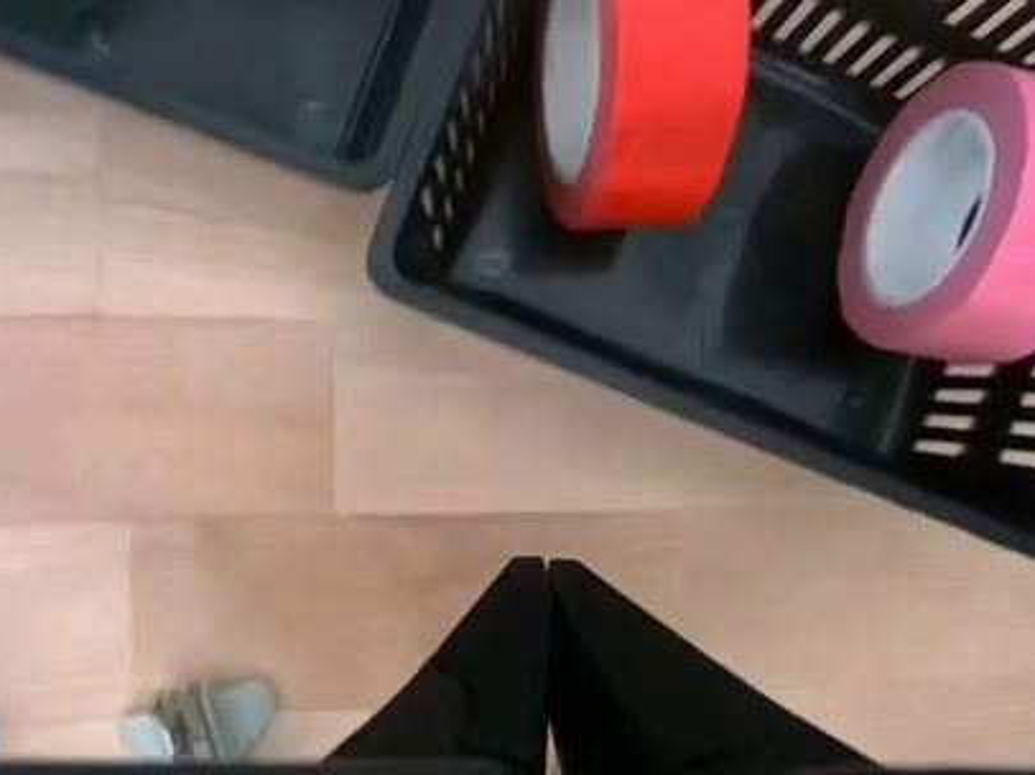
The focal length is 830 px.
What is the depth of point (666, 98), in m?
0.149
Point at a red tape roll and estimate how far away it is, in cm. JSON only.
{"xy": [646, 59], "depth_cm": 14.5}
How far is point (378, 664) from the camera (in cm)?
20.2
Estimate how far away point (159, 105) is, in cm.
16.5
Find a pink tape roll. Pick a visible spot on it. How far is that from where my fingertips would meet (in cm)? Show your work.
Where the fingertips would meet: at (555, 600), depth ≈ 10.9 cm
Pink tape roll: at (992, 207), depth ≈ 16.1 cm
Ahead = object depth − fingertip depth = 16.1 − 10.9 = 5.2 cm
Right of the fingertips ≈ 9.1 cm
Down from the fingertips ≈ -6.8 cm
Straight-line distance = √(ahead² + right² + down²) = √(5.2² + 9.1² + (-6.8)²) = 12.5 cm
